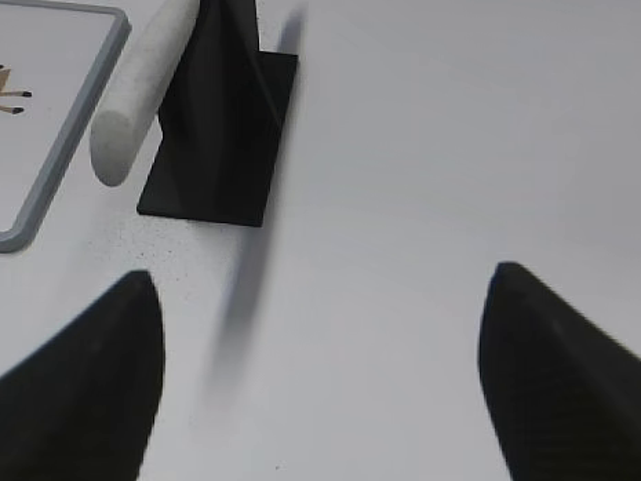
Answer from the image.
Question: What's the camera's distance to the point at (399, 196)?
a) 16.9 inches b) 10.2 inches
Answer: a)

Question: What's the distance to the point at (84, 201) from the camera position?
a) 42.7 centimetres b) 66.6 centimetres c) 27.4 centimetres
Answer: a)

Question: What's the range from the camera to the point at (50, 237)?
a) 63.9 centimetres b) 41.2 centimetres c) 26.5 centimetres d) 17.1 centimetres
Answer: b)

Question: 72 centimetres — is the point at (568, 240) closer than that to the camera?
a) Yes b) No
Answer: a)

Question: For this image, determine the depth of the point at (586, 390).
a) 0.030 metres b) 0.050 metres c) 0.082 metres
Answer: c)

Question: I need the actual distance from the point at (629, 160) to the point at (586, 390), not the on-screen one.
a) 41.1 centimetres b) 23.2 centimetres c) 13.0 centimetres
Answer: a)

